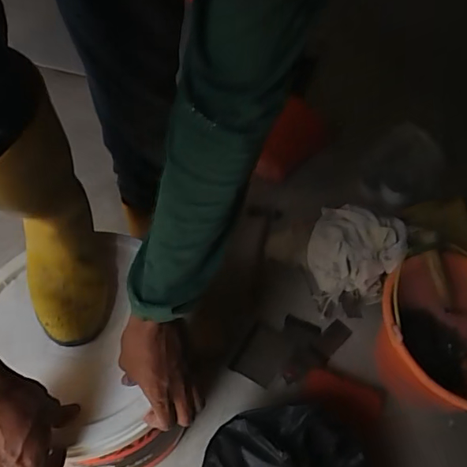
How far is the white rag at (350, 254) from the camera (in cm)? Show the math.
Edges: (349, 204), (349, 317)
True size ≈ 23.7 cm
Size in the image = 317 - 204 = 113 px
Focal length ≈ 450 px
Depth = focal length × true size / size in the image = 450 × 23.7 / 113 = 94.4 cm
